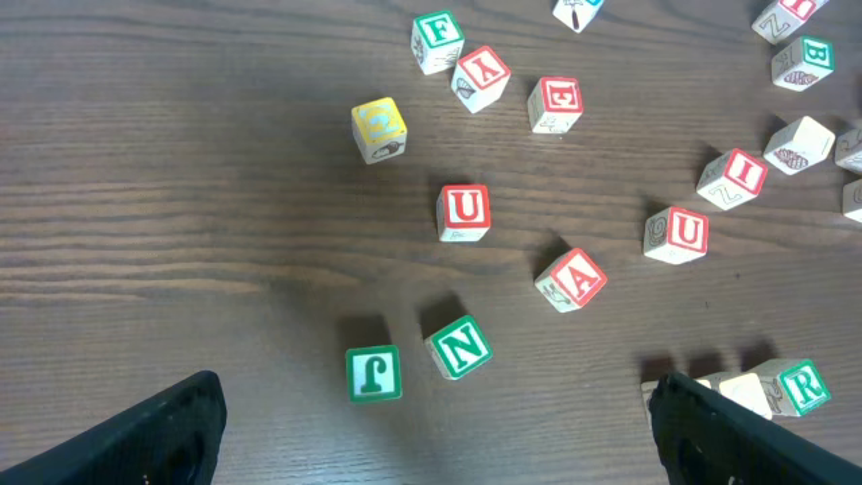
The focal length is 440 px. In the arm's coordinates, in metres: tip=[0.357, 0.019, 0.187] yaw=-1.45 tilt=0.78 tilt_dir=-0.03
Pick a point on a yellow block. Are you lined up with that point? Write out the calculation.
Yellow block: at (379, 120)
Where the gripper would land if lowered straight down: (389, 390)
Gap right in the image: about -0.014 m
Gap up in the image: about 0.173 m
Image right, in the arm's axes = (cos(yaw), sin(yaw)) = (cos(-1.45), sin(-1.45)) = (0.121, -0.993)
Image up, in the arm's axes = (-sin(yaw), cos(yaw)) = (0.993, 0.121)
Move = gap right * image right + gap up * image up = -0.014 * (0.121, -0.993) + 0.173 * (0.993, 0.121) = (0.170, 0.035) m
Goal = tip + move = (0.357, 0.019) + (0.170, 0.035) = (0.527, 0.054) m
Length of the move = sqrt(0.170^2 + 0.035^2) = 0.174 m
Lined up (within 0.02 m)? 0.174 >= 0.02, so no
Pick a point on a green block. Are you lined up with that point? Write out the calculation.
Green block: at (372, 361)
Where the gripper would land if lowered straight down: (389, 390)
Gap right in the image: about -0.010 m
Gap up in the image: about 0.015 m
Image right, in the arm's axes = (cos(yaw), sin(yaw)) = (cos(-1.45), sin(-1.45)) = (0.121, -0.993)
Image up, in the arm's axes = (-sin(yaw), cos(yaw)) = (0.993, 0.121)
Move = gap right * image right + gap up * image up = -0.010 * (0.121, -0.993) + 0.015 * (0.993, 0.121) = (0.014, 0.012) m
Goal = tip + move = (0.357, 0.019) + (0.014, 0.012) = (0.371, 0.031) m
Length of the move = sqrt(0.014^2 + 0.012^2) = 0.018 m
Lined up (within 0.02 m)? 0.018 < 0.02, so yes
